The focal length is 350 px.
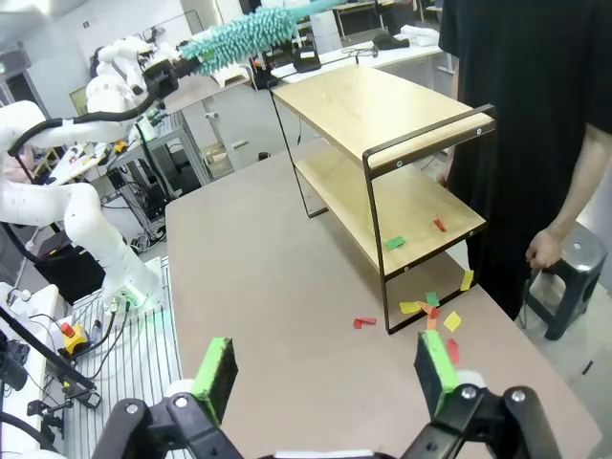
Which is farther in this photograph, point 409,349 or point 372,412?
point 409,349

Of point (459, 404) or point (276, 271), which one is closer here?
point (459, 404)

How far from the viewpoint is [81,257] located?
76.87 inches

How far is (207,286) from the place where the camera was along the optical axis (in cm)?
79.4

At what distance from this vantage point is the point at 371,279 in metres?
0.689

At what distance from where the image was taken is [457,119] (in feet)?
1.324

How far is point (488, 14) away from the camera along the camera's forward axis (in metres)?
0.497

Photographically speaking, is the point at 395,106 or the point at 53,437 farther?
the point at 53,437

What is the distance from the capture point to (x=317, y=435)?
1.593 feet

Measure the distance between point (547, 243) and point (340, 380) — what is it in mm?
566

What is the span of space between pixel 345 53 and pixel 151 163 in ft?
4.950

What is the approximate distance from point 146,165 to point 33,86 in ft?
14.499

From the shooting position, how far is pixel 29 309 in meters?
0.945

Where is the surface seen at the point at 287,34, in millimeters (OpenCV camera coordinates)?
(-40, -480, 724)

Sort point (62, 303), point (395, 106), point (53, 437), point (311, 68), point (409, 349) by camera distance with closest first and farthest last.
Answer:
point (395, 106) < point (409, 349) < point (53, 437) < point (311, 68) < point (62, 303)

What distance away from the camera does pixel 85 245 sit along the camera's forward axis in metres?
0.795

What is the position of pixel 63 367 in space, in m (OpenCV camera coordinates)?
(-0.545, 0.296, 0.609)

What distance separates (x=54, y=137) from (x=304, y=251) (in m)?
0.669

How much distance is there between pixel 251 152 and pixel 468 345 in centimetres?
281.1

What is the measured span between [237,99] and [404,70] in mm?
2316

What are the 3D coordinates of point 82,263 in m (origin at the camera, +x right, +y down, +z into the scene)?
(-1.478, 0.175, 1.976)

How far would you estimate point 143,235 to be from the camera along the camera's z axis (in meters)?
2.463

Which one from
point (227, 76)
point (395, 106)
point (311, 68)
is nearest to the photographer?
point (395, 106)
